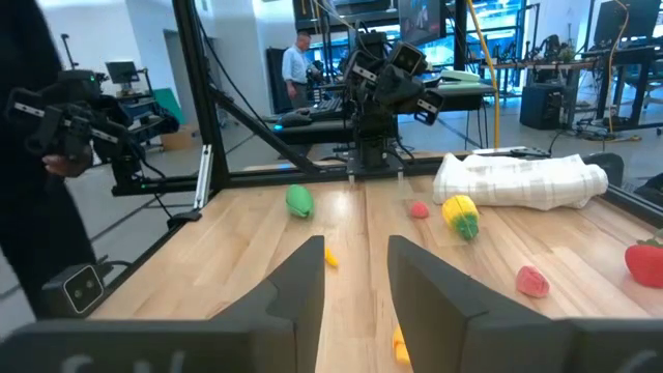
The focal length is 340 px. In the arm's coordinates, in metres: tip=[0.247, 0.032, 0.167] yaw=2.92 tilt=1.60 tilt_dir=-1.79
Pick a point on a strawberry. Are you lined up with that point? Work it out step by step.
Strawberry: at (643, 257)
Going straight down, the gripper lands: below the picture
Offset right in the picture ≈ 0.302 m
Offset up in the picture ≈ 0.210 m
Picture right, in the arm's axes = (cos(yaw), sin(yaw)) = (cos(2.92), sin(2.92)) = (-0.976, 0.220)
Picture up, in the arm's axes = (-sin(yaw), cos(yaw)) = (-0.220, -0.976)
Move = offset right · picture right + offset up · picture up = 0.302 · (-0.976, 0.220) + 0.210 · (-0.220, -0.976) = (-0.341, -0.139) m
New position = tip + move = (0.247, 0.032) + (-0.341, -0.139) = (-0.094, -0.107) m
Length of the move = √((-0.341)² + (-0.139)²) = 0.368 m
Lined up (within 0.02 m)? 0.368 ≥ 0.02, so no
